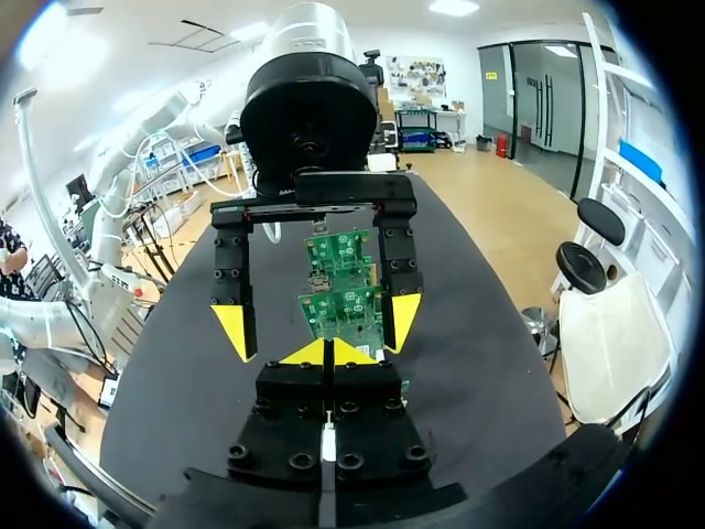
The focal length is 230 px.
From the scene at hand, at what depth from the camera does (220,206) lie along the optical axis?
0.455 feet

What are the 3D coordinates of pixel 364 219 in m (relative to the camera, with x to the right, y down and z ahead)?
(0.060, -0.086, 0.530)

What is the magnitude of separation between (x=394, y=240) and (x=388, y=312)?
4.5cm

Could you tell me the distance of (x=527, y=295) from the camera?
3.551 feet

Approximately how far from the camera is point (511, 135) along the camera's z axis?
281.2 centimetres

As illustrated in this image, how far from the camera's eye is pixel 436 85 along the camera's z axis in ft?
9.779

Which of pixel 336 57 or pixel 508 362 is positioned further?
pixel 508 362

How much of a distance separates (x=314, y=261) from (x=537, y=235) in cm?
214.6

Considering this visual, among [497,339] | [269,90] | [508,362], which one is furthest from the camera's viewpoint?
[497,339]

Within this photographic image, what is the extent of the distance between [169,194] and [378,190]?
530.1 cm

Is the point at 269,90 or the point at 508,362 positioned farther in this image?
the point at 508,362

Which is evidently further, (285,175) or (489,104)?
(489,104)

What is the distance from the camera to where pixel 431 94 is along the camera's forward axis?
309.7 centimetres

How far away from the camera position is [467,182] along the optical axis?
2338mm

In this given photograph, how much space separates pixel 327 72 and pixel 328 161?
5.6cm

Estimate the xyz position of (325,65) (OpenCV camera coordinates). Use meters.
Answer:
(-0.005, -0.085, 0.077)

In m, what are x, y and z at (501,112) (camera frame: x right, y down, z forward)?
(2.962, -2.607, 2.801)

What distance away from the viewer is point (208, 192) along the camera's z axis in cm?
350.7

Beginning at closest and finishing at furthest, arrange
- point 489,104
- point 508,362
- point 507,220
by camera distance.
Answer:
point 508,362, point 507,220, point 489,104

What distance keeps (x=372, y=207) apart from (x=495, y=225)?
2013mm

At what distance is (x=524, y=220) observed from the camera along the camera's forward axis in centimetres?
163.8

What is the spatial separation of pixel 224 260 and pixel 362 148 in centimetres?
10.7

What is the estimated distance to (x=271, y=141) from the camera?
4.09 inches
